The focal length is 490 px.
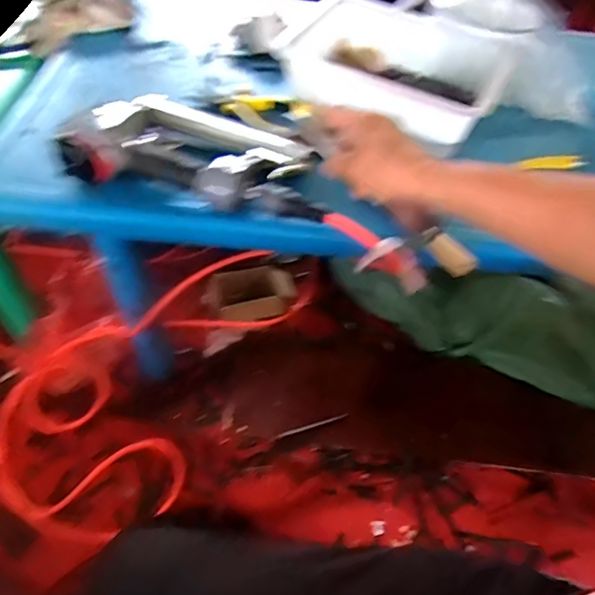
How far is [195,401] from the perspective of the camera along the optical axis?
35.18 inches

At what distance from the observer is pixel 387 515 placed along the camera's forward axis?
813mm

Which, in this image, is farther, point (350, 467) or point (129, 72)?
point (350, 467)

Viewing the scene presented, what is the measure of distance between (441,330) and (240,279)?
422mm

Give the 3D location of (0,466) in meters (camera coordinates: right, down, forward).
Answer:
(-0.482, 0.274, 0.796)

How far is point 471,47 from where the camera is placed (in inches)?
26.00

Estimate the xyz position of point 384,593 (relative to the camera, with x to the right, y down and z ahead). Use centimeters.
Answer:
(6.1, 21.0, 34.9)

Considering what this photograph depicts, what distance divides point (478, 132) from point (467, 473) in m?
0.564

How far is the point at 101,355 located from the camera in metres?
0.953

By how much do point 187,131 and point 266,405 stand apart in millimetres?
517

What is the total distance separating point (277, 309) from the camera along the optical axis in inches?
38.74

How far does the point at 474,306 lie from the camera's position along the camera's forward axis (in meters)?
0.940

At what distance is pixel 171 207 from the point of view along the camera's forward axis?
1.703 feet

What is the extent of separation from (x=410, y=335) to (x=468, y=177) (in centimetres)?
68.9

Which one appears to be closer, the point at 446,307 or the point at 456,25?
the point at 456,25

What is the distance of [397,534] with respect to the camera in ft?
2.619

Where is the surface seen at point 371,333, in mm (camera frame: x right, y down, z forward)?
(158, 77, 1045)

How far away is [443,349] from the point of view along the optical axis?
1011mm

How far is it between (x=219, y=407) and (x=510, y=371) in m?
0.575

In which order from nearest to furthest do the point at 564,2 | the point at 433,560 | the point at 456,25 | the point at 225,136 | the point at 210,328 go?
the point at 433,560 < the point at 225,136 < the point at 456,25 < the point at 210,328 < the point at 564,2

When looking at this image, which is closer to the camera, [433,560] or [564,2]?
[433,560]

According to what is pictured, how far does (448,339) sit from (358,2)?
62.8cm

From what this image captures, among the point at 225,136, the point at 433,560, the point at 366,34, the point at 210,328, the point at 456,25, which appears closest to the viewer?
the point at 433,560
